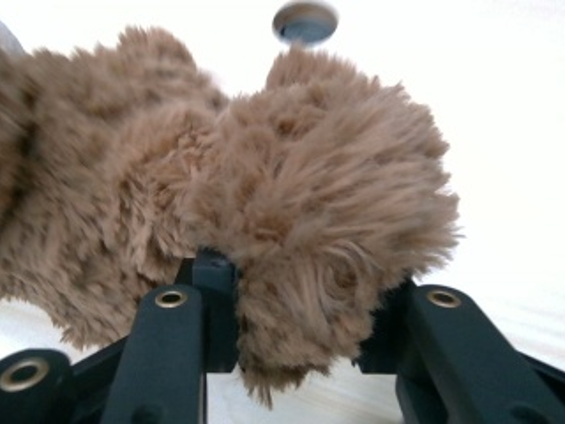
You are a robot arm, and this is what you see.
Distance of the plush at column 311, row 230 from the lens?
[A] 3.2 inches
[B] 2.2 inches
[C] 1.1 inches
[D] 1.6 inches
A

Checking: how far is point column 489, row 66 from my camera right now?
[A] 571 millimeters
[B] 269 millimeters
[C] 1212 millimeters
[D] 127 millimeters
B

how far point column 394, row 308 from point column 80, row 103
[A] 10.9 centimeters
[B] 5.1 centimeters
A

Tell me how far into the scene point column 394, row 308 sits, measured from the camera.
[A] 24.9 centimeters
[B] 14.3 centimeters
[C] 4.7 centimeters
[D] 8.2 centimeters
D

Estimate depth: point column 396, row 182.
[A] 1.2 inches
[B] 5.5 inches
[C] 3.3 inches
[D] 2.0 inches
C

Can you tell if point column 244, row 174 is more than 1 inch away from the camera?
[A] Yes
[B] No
A

